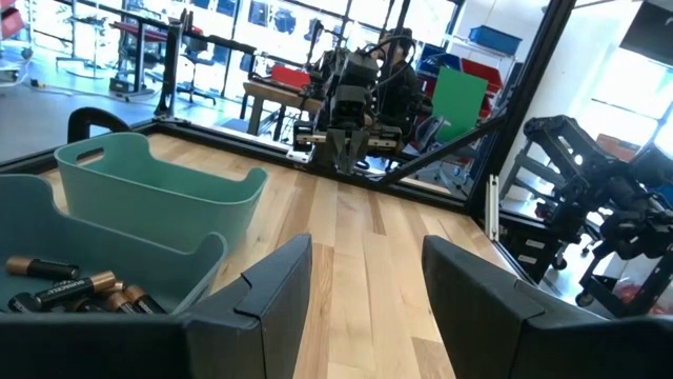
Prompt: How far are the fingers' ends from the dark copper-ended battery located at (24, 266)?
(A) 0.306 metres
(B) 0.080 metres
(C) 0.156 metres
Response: A

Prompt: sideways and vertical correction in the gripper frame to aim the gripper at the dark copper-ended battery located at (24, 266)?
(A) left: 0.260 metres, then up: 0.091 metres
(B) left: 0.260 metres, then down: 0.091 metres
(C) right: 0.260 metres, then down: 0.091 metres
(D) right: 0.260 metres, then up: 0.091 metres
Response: B

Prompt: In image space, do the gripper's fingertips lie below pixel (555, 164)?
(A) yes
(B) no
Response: A

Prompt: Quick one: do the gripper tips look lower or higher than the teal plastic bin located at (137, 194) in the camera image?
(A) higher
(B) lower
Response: B

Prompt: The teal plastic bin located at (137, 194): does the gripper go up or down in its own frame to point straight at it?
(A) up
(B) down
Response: B

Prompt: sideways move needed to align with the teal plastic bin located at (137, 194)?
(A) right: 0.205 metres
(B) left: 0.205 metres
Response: B

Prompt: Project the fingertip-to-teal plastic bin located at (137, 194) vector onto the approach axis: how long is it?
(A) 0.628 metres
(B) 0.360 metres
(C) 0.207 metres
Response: C

